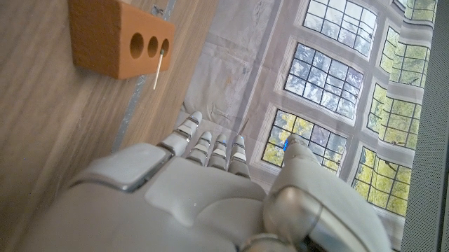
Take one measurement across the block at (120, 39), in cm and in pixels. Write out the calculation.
Physical size ≈ 10.3 cm
Edge pixels: (71, 39), (173, 39)
Apparent size = 173 - 71 = 102 px
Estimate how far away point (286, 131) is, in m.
0.508
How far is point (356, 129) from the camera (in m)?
0.551
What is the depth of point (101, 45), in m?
0.122
